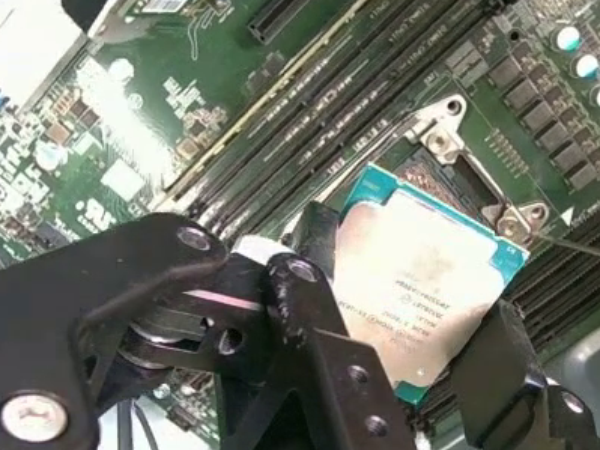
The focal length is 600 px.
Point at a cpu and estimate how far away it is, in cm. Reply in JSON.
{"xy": [423, 288], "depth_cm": 14.3}
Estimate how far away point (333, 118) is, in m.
0.226
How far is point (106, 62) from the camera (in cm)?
21.9
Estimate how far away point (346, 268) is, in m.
0.140
